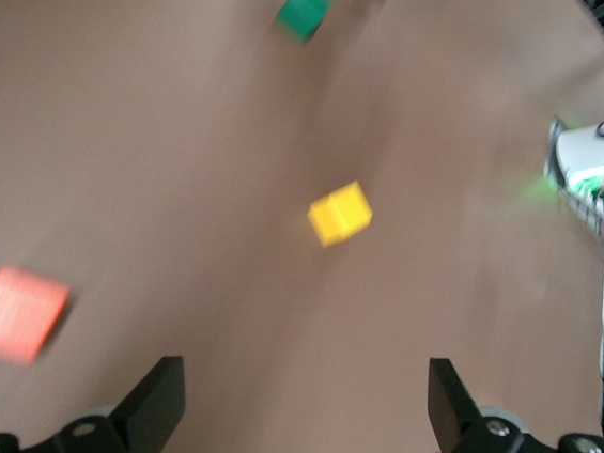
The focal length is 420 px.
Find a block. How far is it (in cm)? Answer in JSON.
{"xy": [339, 215], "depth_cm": 49.6}
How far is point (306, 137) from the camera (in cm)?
55.9
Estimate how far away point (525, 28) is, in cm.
102.4
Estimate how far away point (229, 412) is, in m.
0.42
